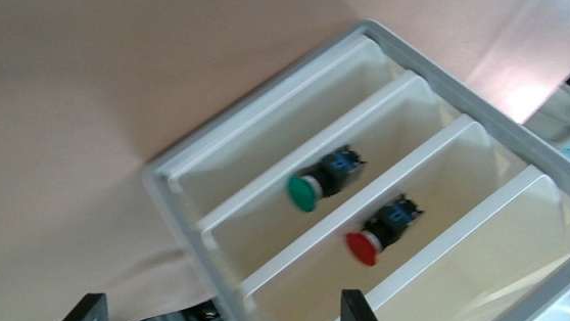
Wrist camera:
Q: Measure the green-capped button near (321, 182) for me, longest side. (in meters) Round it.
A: around 0.07 meters
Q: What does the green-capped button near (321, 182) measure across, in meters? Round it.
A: around 0.03 meters
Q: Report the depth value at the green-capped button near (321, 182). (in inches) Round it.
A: around 14 inches
